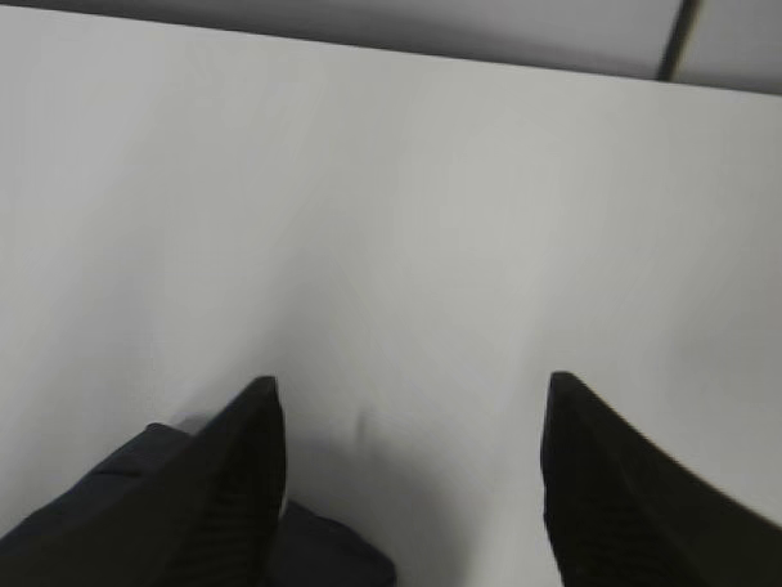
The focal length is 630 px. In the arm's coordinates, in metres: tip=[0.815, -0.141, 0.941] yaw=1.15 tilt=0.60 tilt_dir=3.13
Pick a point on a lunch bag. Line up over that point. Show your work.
Lunch bag: pixel (335, 567)
Spot straight below the gripper: (498, 386)
Gap right in the picture ≈ -0.059 m
Gap up in the picture ≈ -0.066 m
Picture right, in the arm's axes = (cos(yaw), sin(yaw)) = (cos(1.15), sin(1.15)) = (0.408, 0.913)
Picture up, in the arm's axes = (-sin(yaw), cos(yaw)) = (-0.913, 0.408)
Move = gap right · picture right + gap up · picture up = -0.059 · (0.408, 0.913) + (-0.066) · (-0.913, 0.408) = (0.036, -0.081) m
Target = tip + move = (0.815, -0.141) + (0.036, -0.081) = (0.851, -0.222) m
Length of the move = √(0.036² + (-0.081)²) = 0.089 m
Lined up before moving (within 0.02 m)? 0.089 ≥ 0.02, so no
